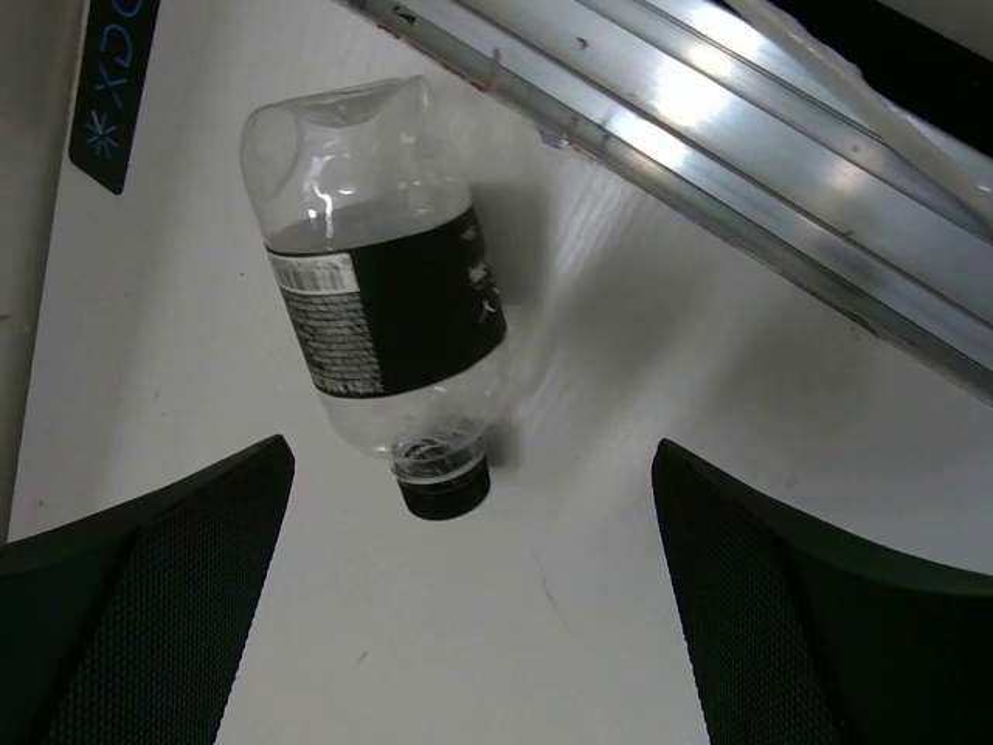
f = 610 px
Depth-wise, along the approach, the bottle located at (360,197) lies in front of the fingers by 4.3 centimeters.
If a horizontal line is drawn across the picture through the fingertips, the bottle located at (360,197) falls above it.
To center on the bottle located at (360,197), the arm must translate left.
